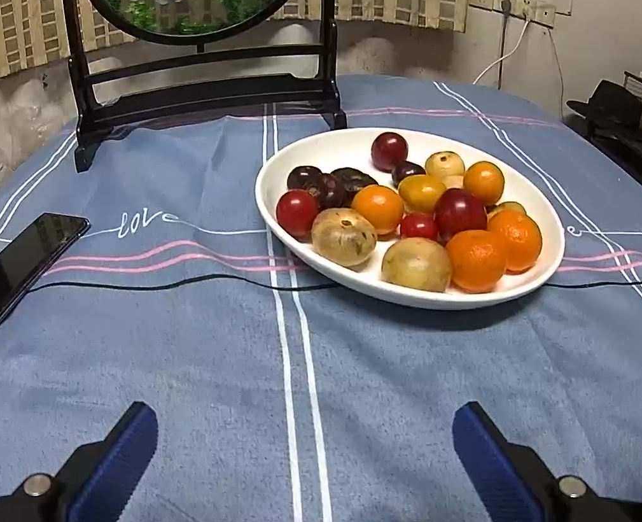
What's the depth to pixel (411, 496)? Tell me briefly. The camera sees pixel (411, 496) at a depth of 154 mm.
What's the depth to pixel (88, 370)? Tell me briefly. The camera sees pixel (88, 370) at a depth of 200 mm.
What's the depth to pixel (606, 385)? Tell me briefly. The camera sees pixel (606, 385) at a depth of 196 mm.
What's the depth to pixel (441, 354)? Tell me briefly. The camera sees pixel (441, 354) at a depth of 220 mm.
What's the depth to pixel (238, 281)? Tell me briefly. The camera sees pixel (238, 281) at a depth of 253 mm.
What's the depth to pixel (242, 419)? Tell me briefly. The camera sees pixel (242, 419) at a depth of 185 mm.
